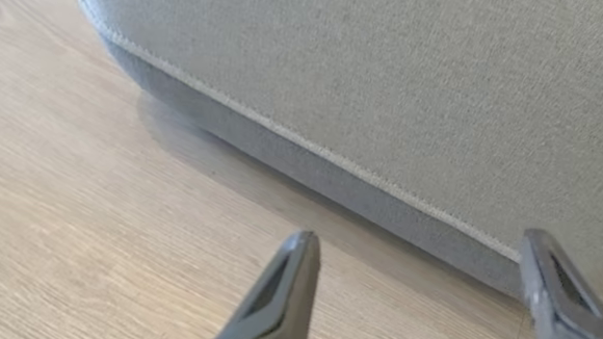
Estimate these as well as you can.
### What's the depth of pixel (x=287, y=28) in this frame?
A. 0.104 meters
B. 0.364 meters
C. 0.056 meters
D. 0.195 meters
B. 0.364 meters

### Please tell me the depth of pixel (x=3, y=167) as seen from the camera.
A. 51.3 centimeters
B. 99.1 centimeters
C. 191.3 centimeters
A. 51.3 centimeters

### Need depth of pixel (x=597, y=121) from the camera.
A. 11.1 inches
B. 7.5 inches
A. 11.1 inches

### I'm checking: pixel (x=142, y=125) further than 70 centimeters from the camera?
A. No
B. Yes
A. No

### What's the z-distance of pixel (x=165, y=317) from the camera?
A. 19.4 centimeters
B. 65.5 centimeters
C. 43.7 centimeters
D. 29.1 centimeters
C. 43.7 centimeters

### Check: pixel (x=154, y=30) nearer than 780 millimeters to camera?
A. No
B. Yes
B. Yes

